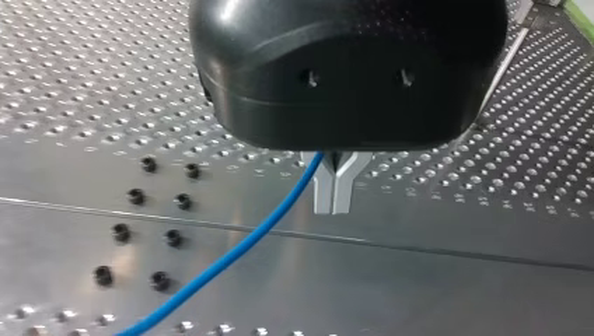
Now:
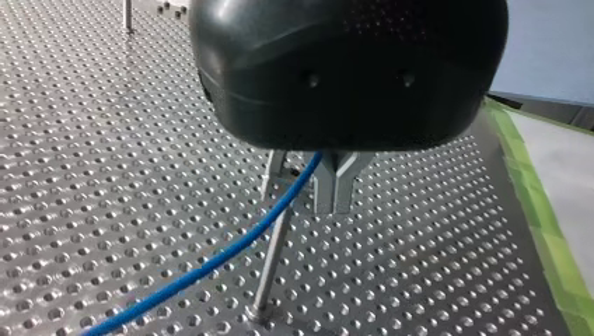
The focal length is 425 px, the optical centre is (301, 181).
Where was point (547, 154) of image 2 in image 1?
out of view
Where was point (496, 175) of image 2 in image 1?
[570, 33]
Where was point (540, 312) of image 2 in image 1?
out of view
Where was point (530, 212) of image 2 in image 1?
out of view
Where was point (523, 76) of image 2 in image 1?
out of view
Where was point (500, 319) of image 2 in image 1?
out of view
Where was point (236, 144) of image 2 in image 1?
hidden
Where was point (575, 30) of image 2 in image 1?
out of view
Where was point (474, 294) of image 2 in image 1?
out of view
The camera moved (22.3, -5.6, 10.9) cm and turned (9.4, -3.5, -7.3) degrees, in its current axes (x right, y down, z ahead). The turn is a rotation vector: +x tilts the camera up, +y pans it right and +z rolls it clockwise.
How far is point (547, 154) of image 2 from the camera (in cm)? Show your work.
Same point in image 1: out of view, so can't triangulate
Estimated depth ≈ 62.7 cm
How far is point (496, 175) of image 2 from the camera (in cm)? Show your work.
Same point in image 1: (570, 33)
Lens distortion: small
Without the rotation = (570, 33) rotated by (-9.4, 3.5, 7.3) degrees = (610, 139)
Shift in x = 610 − 496 = 114 px
Pixels from centre = 610 − 301 = 309 px
Depth = (focal length × move right − pixels from centre × move ahead) ÷ shift = (425 × 22.3 − 309 × 10.9) ÷ 114 = (9477.5 − 3368.1) ÷ 114 = 6109.4 ÷ 114 = 53.6 cm
